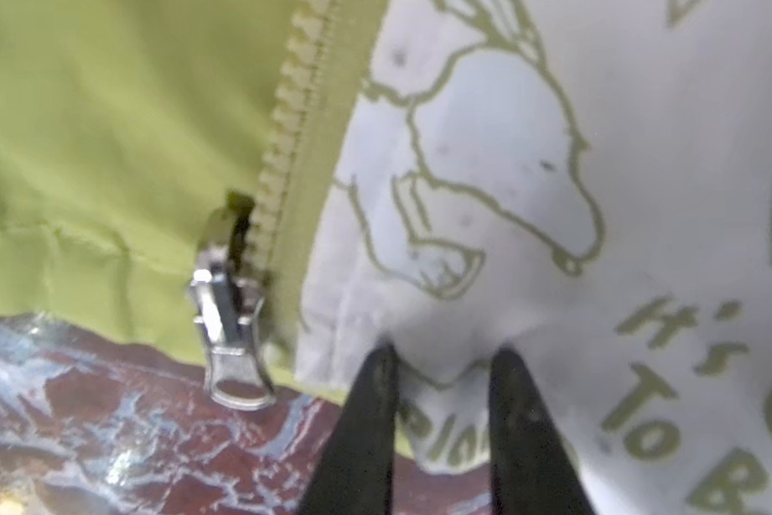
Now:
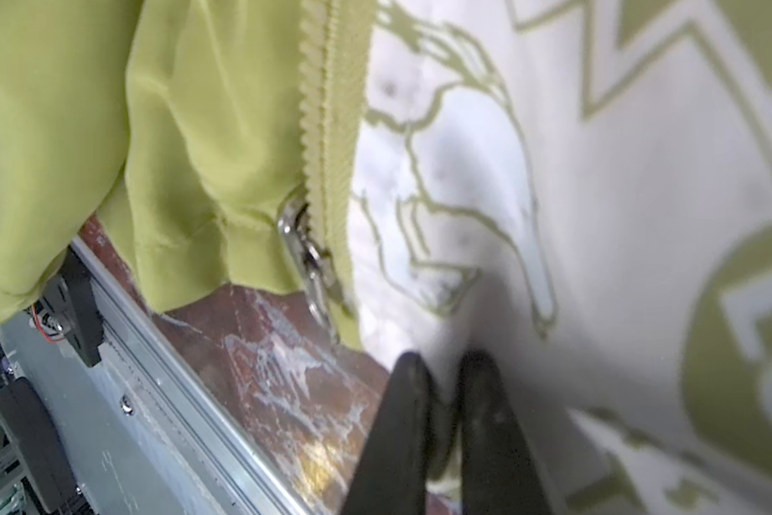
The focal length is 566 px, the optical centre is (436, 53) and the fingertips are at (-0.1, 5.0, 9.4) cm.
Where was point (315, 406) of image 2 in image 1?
[62, 421]
